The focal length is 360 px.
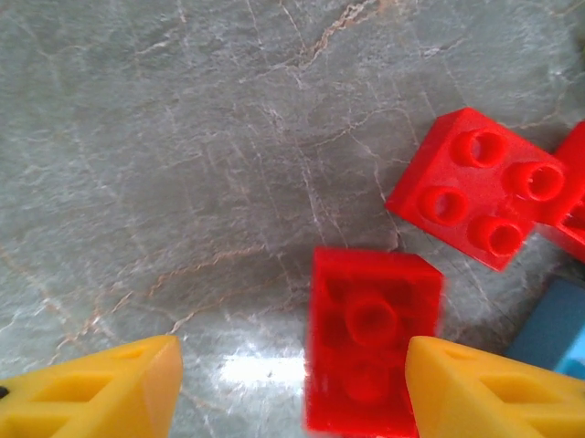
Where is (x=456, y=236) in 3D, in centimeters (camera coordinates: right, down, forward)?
(4.3, 0.4, 9.2)

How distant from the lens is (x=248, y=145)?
0.11 metres

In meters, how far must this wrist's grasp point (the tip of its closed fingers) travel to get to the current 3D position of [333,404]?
0.02

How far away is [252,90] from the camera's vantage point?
0.351ft

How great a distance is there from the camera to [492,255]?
0.303 ft

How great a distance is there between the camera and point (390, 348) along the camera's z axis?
9.4 centimetres

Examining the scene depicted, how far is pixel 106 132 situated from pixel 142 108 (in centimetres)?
1.4

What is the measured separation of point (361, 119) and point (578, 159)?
5.5 centimetres

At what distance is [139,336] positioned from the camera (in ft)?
0.40

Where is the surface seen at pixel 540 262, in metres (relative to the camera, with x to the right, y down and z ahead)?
(0.079, 0.013, 0.111)

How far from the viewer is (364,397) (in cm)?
9.7

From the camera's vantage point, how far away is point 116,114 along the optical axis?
0.360ft

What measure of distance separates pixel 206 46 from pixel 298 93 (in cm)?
3.1

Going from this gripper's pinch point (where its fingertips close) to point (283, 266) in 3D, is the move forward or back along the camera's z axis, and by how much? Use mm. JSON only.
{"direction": "forward", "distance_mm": 21}

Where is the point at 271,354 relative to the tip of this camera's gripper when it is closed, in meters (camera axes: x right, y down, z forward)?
(-0.007, 0.010, 0.026)

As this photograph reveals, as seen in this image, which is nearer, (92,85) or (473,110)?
(473,110)

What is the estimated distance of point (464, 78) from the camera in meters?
0.10

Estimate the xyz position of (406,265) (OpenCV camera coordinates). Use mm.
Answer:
(32, 12, 96)

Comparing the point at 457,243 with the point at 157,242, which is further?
the point at 157,242

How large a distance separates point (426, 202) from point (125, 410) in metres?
0.08

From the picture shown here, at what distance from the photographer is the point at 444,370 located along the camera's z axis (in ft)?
0.24

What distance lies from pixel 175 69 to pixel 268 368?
100 millimetres

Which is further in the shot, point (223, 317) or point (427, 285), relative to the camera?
point (223, 317)

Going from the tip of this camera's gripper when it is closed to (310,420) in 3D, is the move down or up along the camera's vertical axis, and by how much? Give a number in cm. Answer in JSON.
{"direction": "down", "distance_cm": 2.0}

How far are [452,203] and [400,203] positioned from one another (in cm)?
1.3
